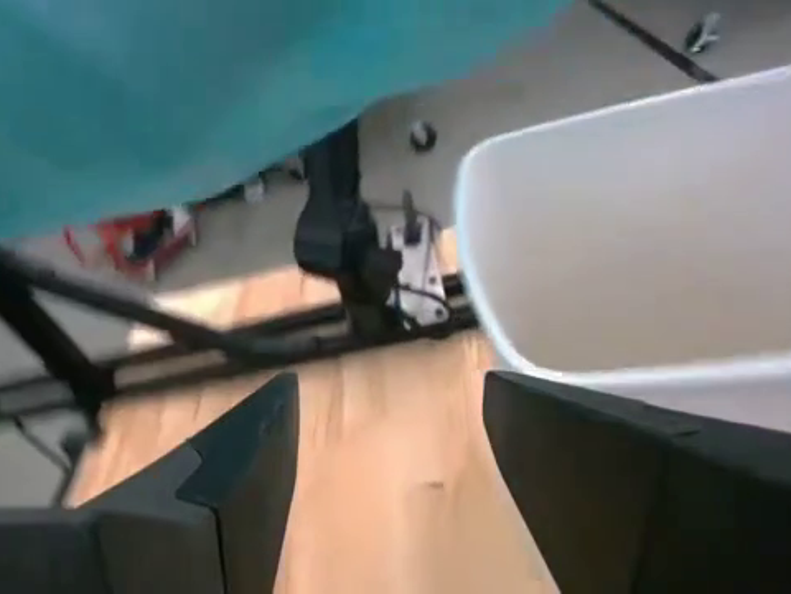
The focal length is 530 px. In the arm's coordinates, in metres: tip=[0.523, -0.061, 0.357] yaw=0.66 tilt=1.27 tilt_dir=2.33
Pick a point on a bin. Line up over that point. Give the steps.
Bin: pixel (661, 213)
Spot straight below the gripper: below the image
Gap right in the image ≈ 0.145 m
Gap up in the image ≈ 0.196 m
Image right, in the arm's axes = (cos(yaw), sin(yaw)) = (cos(0.66), sin(0.66)) = (0.790, 0.613)
Image up, in the arm's axes = (-sin(yaw), cos(yaw)) = (-0.613, 0.790)
Move = gap right × image right + gap up × image up = 0.145 × (0.790, 0.613) + 0.196 × (-0.613, 0.790) = (-0.006, 0.244) m
Target = tip + move = (0.523, -0.061) + (-0.006, 0.244) = (0.517, 0.183) m
Distance to move = √((-0.006)² + 0.244²) = 0.244 m
Lined up already (within 0.02 m)? 0.244 ≥ 0.02, so no
